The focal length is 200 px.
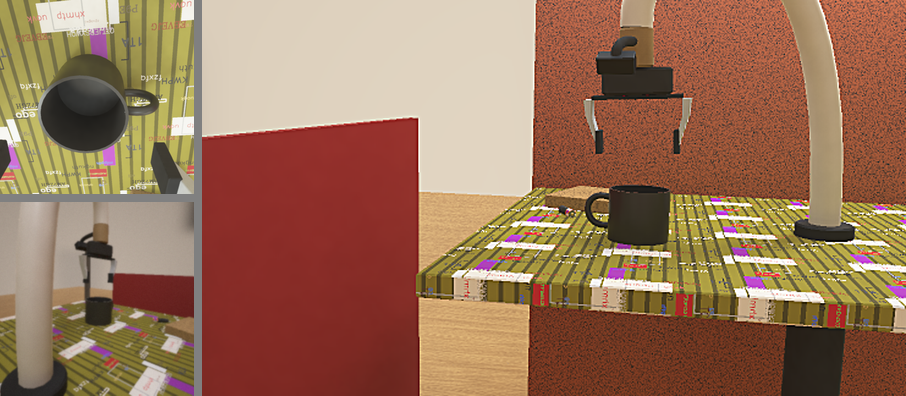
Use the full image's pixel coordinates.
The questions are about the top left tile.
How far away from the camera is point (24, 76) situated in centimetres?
26.3

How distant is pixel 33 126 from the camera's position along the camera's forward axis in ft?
0.980

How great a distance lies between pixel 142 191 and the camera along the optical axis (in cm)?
34.7

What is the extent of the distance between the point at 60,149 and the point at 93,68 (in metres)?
0.172

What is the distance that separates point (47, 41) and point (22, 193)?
28.9 cm

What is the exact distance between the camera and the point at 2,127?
30.3cm

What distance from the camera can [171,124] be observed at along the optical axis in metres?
0.284

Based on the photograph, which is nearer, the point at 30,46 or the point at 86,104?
the point at 30,46

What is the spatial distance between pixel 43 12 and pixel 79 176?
264 mm

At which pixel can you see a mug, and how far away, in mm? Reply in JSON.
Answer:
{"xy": [89, 105], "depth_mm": 272}

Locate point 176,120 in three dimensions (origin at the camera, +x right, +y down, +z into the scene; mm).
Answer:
(114, 34, 281)

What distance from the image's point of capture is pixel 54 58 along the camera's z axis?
249mm

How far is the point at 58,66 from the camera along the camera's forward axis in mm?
254

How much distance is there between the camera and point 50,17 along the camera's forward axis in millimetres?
228

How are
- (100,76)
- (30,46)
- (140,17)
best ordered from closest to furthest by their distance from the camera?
(100,76) < (140,17) < (30,46)

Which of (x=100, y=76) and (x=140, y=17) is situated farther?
(x=140, y=17)

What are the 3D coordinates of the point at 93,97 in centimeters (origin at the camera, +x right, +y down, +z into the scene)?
(-0.5, 0.1, 26.7)

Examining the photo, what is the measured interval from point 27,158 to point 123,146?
0.524 feet
